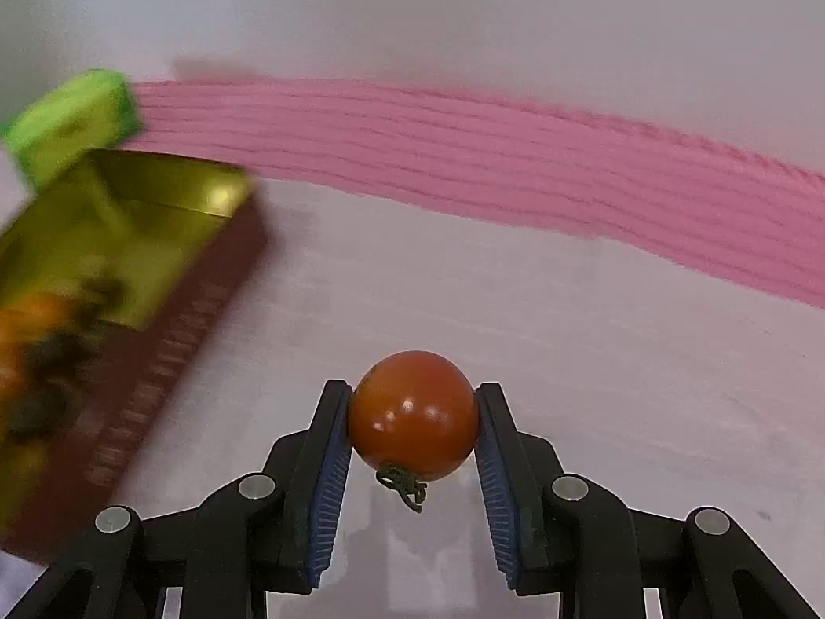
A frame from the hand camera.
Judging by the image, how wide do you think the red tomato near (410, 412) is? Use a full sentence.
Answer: The red tomato near (410, 412) measures 3.0 cm across.
